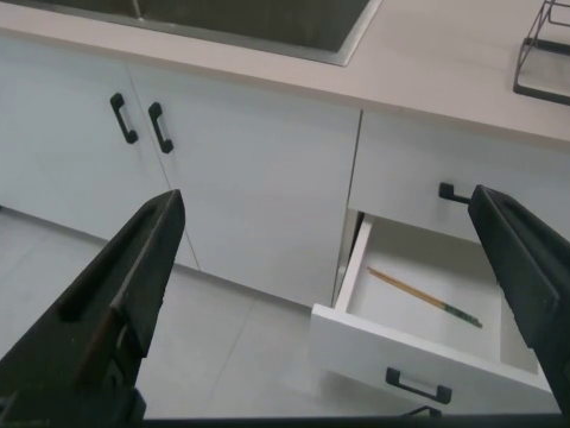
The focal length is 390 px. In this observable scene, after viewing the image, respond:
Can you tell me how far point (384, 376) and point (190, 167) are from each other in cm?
51.8

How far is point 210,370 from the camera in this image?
1054 mm

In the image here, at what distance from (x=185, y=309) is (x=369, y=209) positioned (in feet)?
2.318

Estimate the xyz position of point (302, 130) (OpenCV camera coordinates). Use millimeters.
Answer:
(25, -128, 600)

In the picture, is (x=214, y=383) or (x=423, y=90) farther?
(x=214, y=383)

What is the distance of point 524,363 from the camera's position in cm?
61.3

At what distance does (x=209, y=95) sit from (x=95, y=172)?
17.28 inches

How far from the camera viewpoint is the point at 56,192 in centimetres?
104.6

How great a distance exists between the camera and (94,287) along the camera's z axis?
0.088 metres

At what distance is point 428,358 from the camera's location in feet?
1.813

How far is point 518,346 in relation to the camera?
64.6 cm

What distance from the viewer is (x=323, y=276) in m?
0.904

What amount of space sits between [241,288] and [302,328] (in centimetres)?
22.1

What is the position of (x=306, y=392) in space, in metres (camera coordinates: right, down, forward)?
(0.056, 0.464, 1.012)

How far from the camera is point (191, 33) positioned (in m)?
0.616

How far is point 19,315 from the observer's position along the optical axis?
1.157m

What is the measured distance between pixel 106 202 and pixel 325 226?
1.883ft

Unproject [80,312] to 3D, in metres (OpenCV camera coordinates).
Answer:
(-0.043, 0.020, 0.083)

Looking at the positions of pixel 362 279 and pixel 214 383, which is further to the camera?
pixel 214 383

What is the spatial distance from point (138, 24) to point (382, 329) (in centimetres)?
60.8

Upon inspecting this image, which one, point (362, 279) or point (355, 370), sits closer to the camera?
point (355, 370)

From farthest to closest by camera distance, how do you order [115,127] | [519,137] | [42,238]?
[42,238] > [115,127] > [519,137]

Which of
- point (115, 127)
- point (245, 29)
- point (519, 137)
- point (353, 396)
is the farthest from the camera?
point (353, 396)
